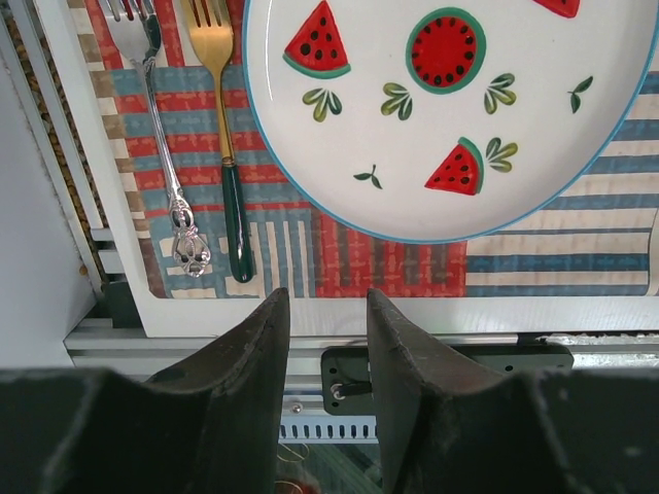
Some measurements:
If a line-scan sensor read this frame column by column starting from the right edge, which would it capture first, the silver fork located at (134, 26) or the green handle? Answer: the green handle
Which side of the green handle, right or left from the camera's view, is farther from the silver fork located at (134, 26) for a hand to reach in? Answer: right
